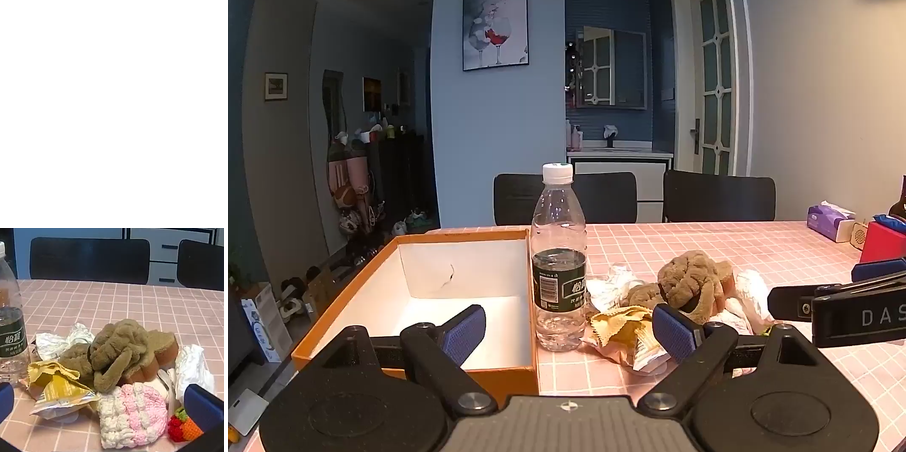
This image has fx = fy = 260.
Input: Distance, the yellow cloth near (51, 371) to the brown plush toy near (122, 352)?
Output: 4.0 in
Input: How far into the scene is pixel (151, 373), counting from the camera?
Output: 15.4 in
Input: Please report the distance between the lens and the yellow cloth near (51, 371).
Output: 14.3 in
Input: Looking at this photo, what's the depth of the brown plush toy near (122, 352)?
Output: 14.2 in
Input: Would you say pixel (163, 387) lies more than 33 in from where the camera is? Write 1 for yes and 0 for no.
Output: 0
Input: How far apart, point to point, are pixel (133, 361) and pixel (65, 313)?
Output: 12.6 in
